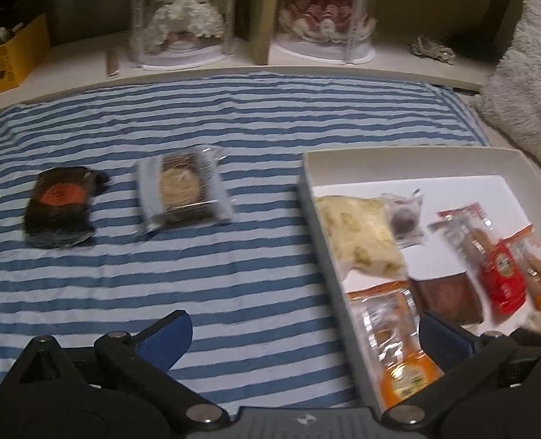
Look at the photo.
When you look at this picture and think about how far things are from the camera, which would you say is nearer, the orange circle located at (63, 194) or the spot at (29, 140)? Reply in plain English. -> The orange circle located at (63, 194), I think.
When you look at this picture and think about how far things are from the camera, which would you say is nearer, the spot at (161, 211) or the spot at (208, 365)? Reply in plain English. -> The spot at (208, 365), I think.
Guess how far the spot at (484, 283) is from the lens. Reply in plain English. -> Approximately 0.304 metres.
Compute the depth of the spot at (528, 267) in camera coordinates. Reply in plain English. -> Estimated at 0.306 metres.
What's the spatial distance between the spot at (161, 211) and the orange circle located at (63, 194)? Reply in plain English. -> approx 0.103 metres
If I'm looking through this camera, how far away is the spot at (154, 302)? Reply in plain English. -> The camera is 0.270 metres from the spot at (154, 302).
Straight-line distance, the spot at (29, 140) to the spot at (90, 214)? Reply in plain English. -> It's about 0.177 metres.
